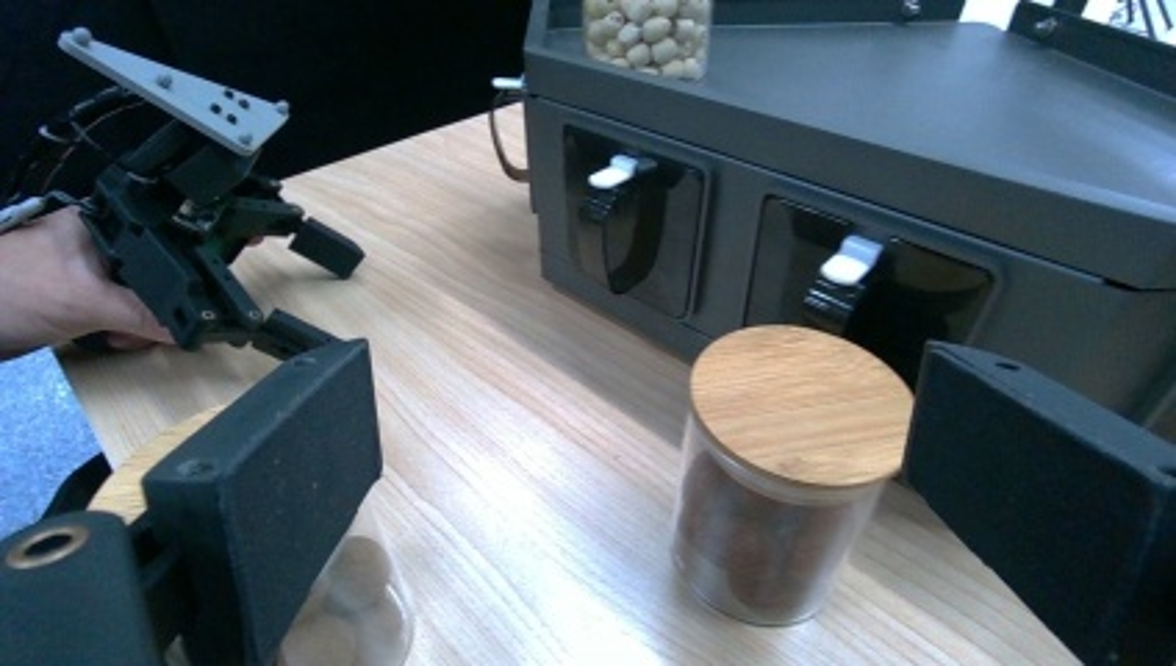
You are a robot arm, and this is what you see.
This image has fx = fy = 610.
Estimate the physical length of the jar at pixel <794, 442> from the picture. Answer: Taking its longest dimension, the jar at pixel <794, 442> measures about 8.8 centimetres.
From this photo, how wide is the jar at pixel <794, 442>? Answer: Measured across, the jar at pixel <794, 442> comes to 4.9 centimetres.
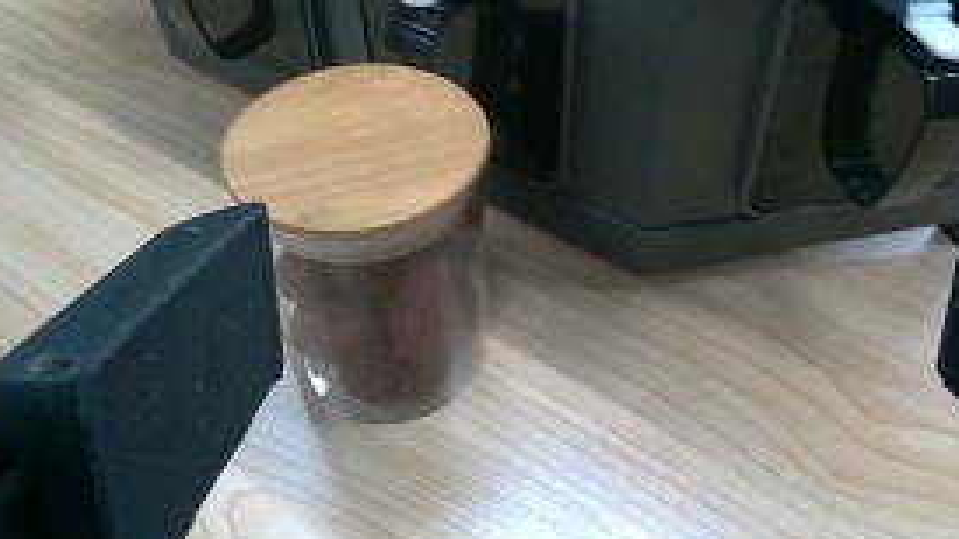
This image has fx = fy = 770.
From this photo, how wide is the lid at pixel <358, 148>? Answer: Measured across, the lid at pixel <358, 148> comes to 5.6 centimetres.
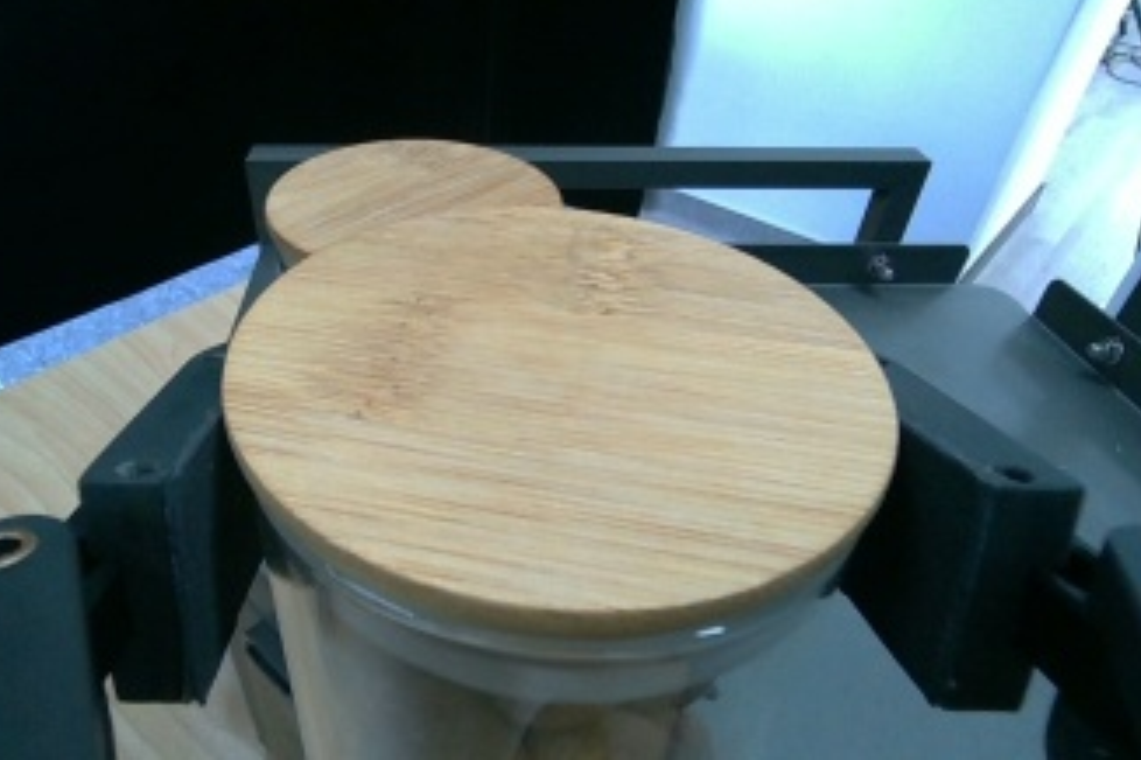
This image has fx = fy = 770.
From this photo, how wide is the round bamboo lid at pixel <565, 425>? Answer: Measured across, the round bamboo lid at pixel <565, 425> comes to 6.1 centimetres.
